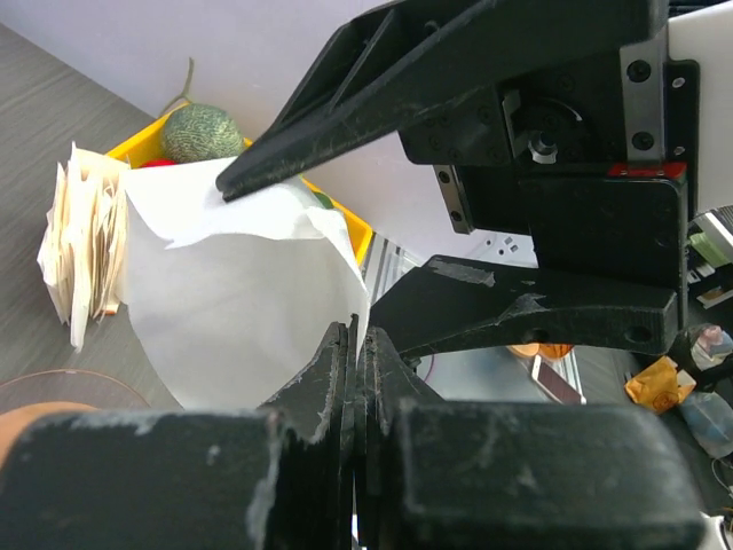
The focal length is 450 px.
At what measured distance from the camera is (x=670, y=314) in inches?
5.62

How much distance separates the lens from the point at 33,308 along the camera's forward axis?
19.07 inches

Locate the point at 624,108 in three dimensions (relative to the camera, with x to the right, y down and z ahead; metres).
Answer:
(0.074, -0.049, 0.128)

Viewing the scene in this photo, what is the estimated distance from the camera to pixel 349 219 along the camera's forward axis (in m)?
0.782

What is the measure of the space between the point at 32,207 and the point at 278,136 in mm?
560

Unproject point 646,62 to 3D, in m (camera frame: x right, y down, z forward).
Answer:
(0.074, -0.057, 0.118)

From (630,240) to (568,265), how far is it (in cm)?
2.6

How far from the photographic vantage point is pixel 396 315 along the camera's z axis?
18.1cm

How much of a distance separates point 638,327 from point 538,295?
0.033 m

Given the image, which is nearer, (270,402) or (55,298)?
(270,402)

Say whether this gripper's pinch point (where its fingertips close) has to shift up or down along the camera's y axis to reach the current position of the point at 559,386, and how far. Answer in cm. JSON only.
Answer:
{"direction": "down", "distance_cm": 21.3}

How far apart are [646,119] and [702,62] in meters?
0.017

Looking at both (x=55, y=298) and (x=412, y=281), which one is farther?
(x=55, y=298)

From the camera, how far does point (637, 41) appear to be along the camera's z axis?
9.6 cm

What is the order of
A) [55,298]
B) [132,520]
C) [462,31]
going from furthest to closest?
1. [55,298]
2. [462,31]
3. [132,520]

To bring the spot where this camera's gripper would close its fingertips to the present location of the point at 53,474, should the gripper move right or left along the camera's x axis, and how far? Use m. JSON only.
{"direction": "left", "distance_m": 0.018}

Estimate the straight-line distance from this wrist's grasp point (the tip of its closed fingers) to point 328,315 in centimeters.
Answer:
1.4

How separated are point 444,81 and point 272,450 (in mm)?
106

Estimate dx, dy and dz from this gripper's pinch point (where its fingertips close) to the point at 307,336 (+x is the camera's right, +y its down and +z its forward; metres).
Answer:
(-0.019, 0.003, 0.016)

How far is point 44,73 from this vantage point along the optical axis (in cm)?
67.1

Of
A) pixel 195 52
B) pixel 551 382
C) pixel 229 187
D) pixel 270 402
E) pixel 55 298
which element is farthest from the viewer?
pixel 551 382

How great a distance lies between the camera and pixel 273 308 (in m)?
0.165

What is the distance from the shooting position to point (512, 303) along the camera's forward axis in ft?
0.536

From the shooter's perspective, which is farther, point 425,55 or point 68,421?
point 425,55

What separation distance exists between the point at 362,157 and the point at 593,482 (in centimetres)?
79.2

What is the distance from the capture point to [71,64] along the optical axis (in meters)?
0.735

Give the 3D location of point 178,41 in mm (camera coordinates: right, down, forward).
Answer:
(-292, -363, 686)
